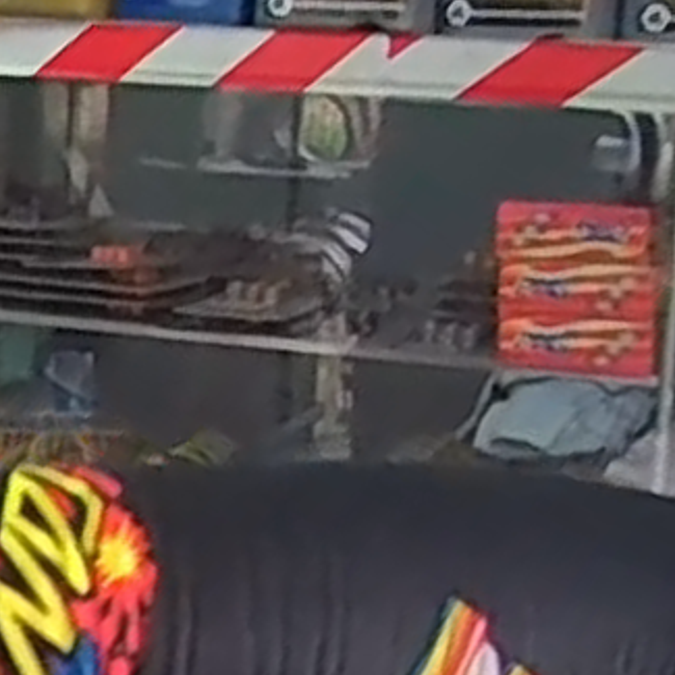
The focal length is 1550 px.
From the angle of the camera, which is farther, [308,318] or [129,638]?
[308,318]

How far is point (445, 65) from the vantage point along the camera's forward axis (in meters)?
1.171

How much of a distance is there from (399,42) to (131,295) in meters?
0.311

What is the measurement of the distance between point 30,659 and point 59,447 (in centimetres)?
105.1

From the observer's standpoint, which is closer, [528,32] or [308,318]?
[528,32]

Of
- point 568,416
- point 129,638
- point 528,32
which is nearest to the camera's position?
point 129,638

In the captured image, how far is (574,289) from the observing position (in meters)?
1.174

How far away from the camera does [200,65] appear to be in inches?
47.16

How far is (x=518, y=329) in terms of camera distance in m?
1.183

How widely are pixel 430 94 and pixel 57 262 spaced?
1.132 ft

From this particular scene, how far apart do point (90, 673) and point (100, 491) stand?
0.042 meters

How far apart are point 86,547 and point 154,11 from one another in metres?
0.981

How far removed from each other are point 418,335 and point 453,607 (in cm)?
95.7

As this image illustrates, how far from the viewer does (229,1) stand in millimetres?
1204

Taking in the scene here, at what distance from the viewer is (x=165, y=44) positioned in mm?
1184

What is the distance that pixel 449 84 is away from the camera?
3.845ft

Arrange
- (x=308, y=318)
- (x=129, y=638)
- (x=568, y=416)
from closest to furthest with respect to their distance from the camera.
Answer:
(x=129, y=638) < (x=308, y=318) < (x=568, y=416)

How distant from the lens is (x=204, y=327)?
1260 mm

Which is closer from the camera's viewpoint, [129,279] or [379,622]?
[379,622]

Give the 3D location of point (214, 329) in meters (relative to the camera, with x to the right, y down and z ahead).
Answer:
(-0.100, -0.007, 1.266)

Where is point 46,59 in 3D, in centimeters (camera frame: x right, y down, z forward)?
(-23.1, -22.1, 121.3)

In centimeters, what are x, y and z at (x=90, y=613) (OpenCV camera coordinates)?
(-5.2, 5.8, 32.6)

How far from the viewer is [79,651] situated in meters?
0.325
